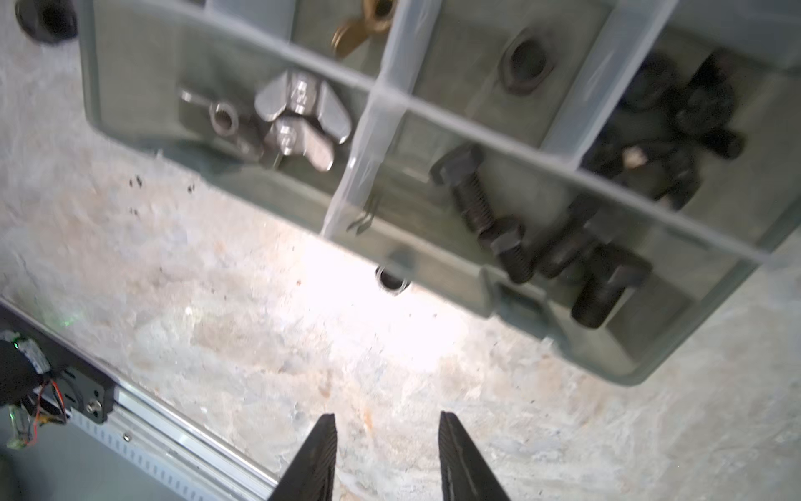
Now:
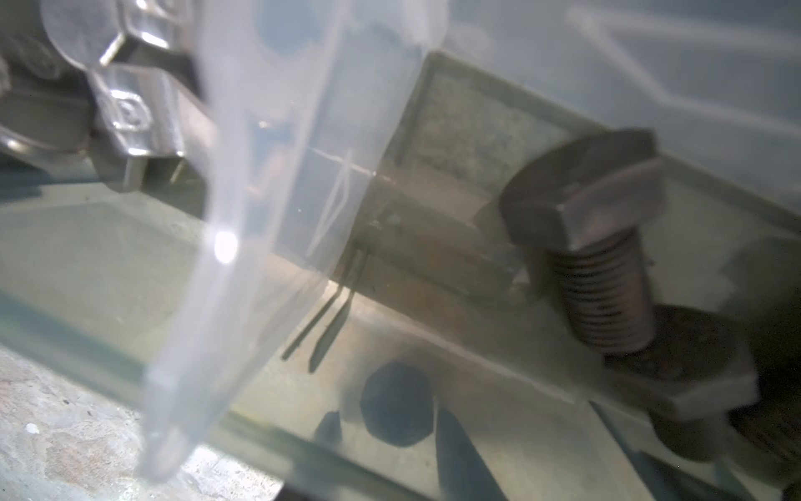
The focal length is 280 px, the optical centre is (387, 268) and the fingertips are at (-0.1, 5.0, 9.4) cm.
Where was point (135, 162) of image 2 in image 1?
[279, 157]
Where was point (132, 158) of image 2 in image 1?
[281, 155]
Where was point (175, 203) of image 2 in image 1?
[289, 174]
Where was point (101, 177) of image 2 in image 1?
[260, 160]
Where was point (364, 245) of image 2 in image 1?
[377, 195]
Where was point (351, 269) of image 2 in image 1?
[372, 206]
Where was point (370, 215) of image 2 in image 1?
[379, 180]
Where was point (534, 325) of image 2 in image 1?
[456, 227]
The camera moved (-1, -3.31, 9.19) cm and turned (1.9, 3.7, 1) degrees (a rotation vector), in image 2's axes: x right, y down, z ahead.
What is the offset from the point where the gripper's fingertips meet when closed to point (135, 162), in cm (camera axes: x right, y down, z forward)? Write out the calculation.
In image 1: (279, 157)
Lens distortion: small
With the camera's turn undone = (279, 157) rotated by (-1.9, -3.7, -1) degrees = (257, 167)
Parallax in x = 257 - 135 = 122 px
Pixels from centre = 257 - 387 = -130 px
Depth = (focal length * move right - pixels from centre * move ahead) / parallax = (280 * (-1) - (-130) * 9.19) / 122 = (-280 - (-1194.7)) / 122 = 914.7 / 122 = 7.5 cm
Right of the camera = (x - centre x) * depth / focal length = (135 - 387) * 7.5 / 280 = -6.8 cm
Down from the camera = (y - centre y) * depth / focal length = (162 - 268) * 7.5 / 280 = -2.8 cm
From the fingertips = (right, down, depth) - fingertips = (-6.8, -2.8, 7.5) - (-0.1, 5.0, 9.4) = (-6.7, -7.8, -1.9) cm
Between the fingers? no
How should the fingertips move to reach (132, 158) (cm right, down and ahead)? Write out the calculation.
In image 1: (281, 155)
Lens distortion: small
With the camera's turn undone = (281, 155) rotated by (-1.9, -3.7, -1) degrees = (259, 165)
Parallax in x = 259 - 132 = 127 px
Pixels from centre = 259 - 387 = -128 px
Depth = (focal length * move right - pixels from centre * move ahead) / parallax = (280 * (-1) - (-128) * 9.19) / 127 = (-280 - (-1176.32)) / 127 = 896.32 / 127 = 7.1 cm
Right of the camera = (x - centre x) * depth / focal length = (132 - 387) * 7.1 / 280 = -6.5 cm
Down from the camera = (y - centre y) * depth / focal length = (158 - 268) * 7.1 / 280 = -2.8 cm
From the fingertips = (right, down, depth) - fingertips = (-6.5, -2.8, 7.1) - (-0.1, 5.0, 9.4) = (-6.4, -7.8, -2.3) cm
Between the fingers? no
